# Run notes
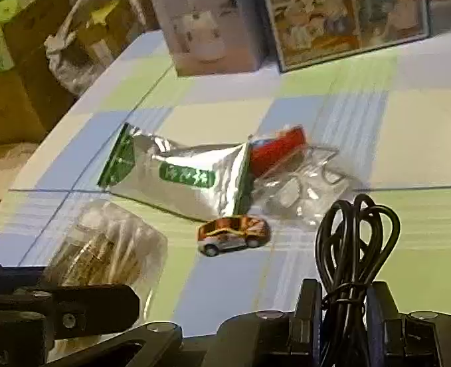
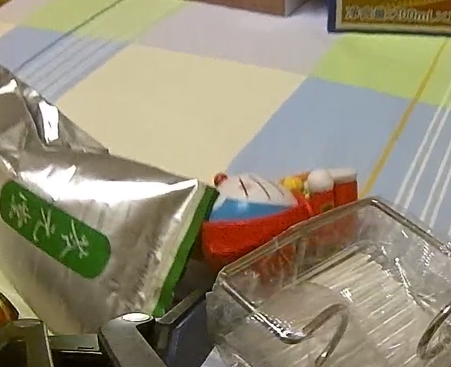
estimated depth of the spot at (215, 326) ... 12.4 cm
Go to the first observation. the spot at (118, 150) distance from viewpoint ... 57.6 cm
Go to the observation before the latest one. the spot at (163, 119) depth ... 67.0 cm
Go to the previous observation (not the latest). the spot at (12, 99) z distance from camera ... 131.7 cm
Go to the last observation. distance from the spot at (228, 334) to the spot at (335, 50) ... 25.5 cm
